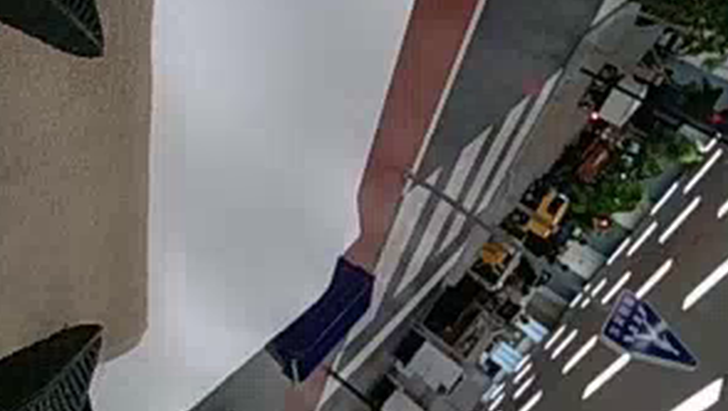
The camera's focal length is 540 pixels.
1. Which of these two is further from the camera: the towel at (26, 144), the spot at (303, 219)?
The spot at (303, 219)
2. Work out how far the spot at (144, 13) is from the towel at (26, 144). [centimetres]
9.8cm
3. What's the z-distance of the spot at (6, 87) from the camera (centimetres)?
25.1cm
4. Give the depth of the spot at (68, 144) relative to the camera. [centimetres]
29.6cm
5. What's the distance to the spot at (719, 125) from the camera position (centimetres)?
667.2cm
